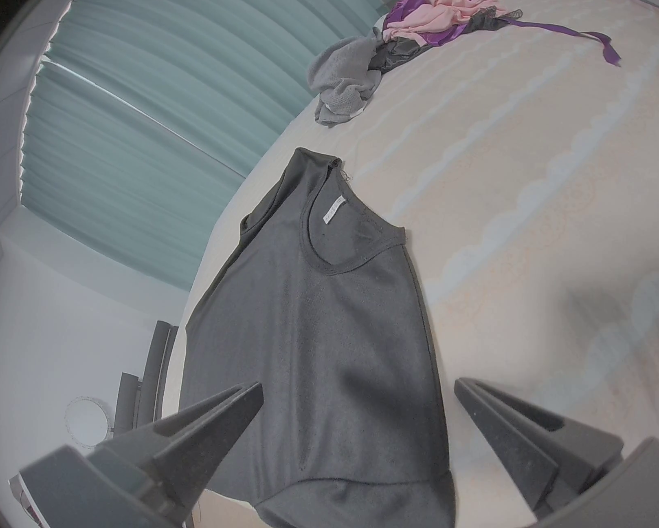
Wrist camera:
Is pixel <232, 234> set back farther from the camera than pixel <295, 107>?
=> no
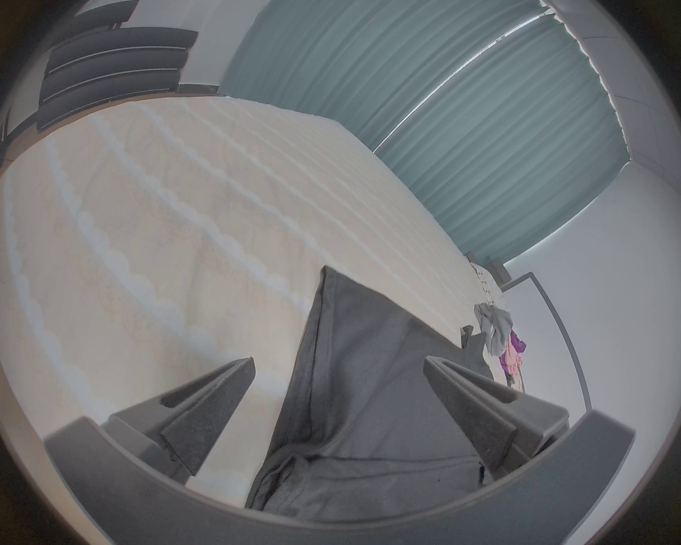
Is pixel <399, 315> set back farther from the camera than pixel <260, 429>?
=> yes
